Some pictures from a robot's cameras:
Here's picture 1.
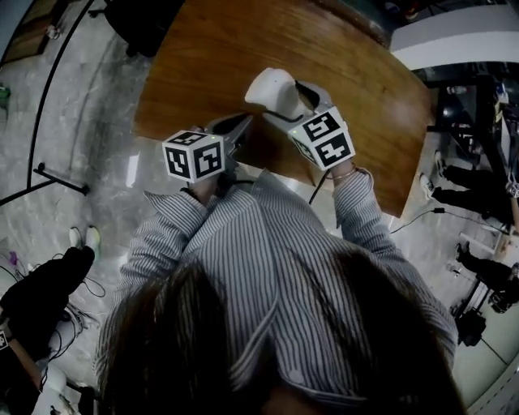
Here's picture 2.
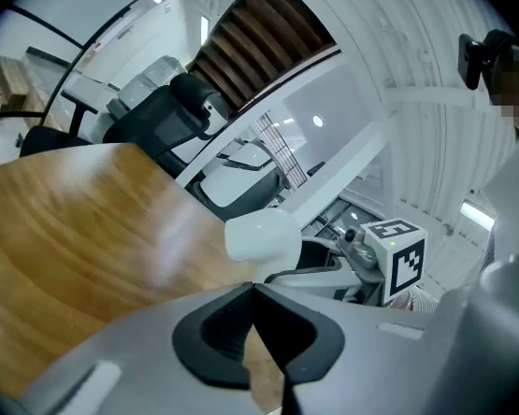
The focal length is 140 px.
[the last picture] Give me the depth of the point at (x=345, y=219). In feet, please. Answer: 20.6
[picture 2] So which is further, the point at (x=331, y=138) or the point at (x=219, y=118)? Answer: point at (x=331, y=138)
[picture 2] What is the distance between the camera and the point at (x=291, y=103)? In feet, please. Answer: 19.3
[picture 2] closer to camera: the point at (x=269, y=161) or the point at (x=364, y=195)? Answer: point at (x=269, y=161)
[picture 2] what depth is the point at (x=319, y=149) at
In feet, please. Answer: 21.6
